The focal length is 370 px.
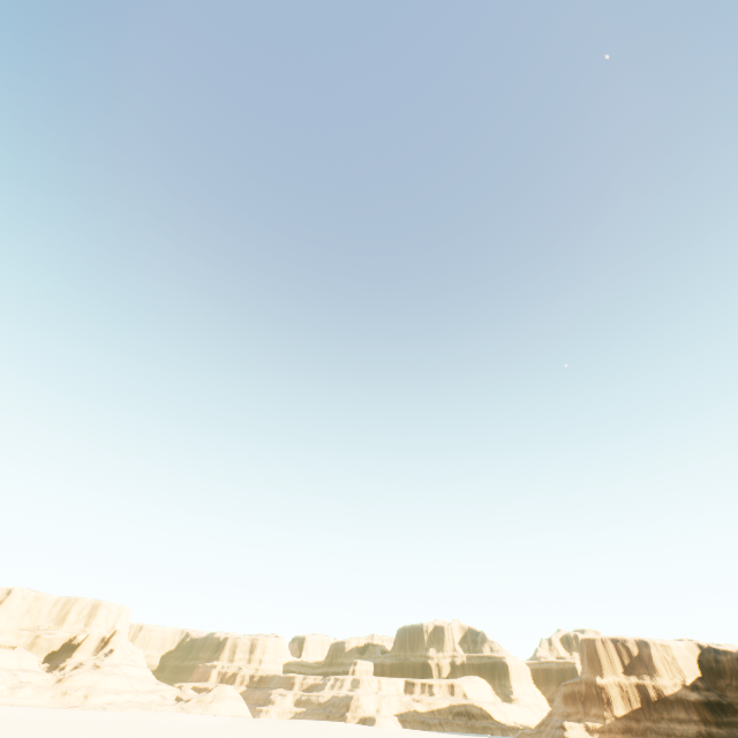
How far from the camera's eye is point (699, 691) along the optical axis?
2327 inches

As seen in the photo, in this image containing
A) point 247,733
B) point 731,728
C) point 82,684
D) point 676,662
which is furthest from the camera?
point 82,684

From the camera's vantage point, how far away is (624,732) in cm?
5722

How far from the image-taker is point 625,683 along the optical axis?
204ft

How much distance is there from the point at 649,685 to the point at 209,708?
267 feet

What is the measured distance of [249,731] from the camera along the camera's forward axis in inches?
2077

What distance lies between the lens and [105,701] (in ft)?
229

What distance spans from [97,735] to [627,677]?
7759cm

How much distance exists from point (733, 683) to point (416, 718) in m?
54.2

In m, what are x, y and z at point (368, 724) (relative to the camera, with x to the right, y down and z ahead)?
(-0.11, 65.74, 68.19)

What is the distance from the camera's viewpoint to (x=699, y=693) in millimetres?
58719

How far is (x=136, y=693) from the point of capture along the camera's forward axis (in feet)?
253

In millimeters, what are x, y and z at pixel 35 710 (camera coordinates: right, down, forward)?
(-50380, 51598, 55688)

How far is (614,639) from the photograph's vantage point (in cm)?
6700

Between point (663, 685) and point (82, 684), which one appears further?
point (82, 684)

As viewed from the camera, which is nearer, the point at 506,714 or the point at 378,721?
the point at 378,721

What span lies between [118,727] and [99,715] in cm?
1772

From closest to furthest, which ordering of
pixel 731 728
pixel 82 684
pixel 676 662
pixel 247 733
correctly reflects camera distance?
pixel 247 733 → pixel 731 728 → pixel 676 662 → pixel 82 684

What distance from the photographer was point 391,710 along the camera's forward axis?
239 feet

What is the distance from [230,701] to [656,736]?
253 ft

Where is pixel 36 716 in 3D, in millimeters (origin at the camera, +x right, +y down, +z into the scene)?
(-46205, 48287, 51250)

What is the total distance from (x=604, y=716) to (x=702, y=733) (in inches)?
491
